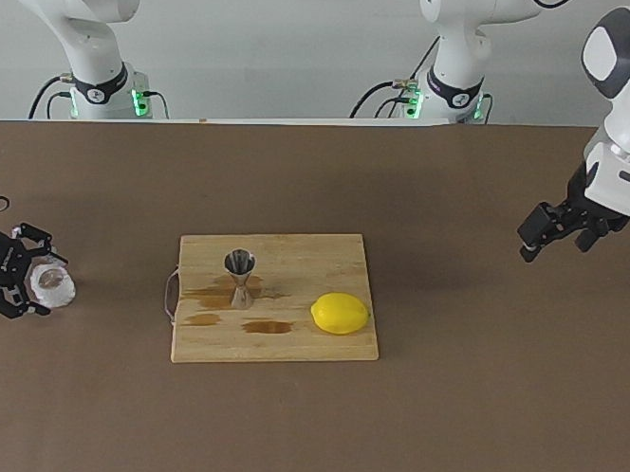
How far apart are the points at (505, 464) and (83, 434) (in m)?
0.616
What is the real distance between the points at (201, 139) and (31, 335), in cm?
51.6
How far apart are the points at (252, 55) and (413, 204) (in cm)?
94.9
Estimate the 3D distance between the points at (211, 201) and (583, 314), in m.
0.689
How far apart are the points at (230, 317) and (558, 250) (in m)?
0.611
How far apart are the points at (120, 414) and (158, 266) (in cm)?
26.7
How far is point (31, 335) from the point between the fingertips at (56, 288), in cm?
8.5
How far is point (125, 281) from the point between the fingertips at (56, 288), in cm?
11.5
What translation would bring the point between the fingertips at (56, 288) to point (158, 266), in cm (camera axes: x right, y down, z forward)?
16.4, -3.4, 5.2
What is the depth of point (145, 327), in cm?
96.6
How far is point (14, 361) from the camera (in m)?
0.926
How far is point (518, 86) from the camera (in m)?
1.972
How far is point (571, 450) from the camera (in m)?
0.856
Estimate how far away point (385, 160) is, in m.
1.198
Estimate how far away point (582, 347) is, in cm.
95.2
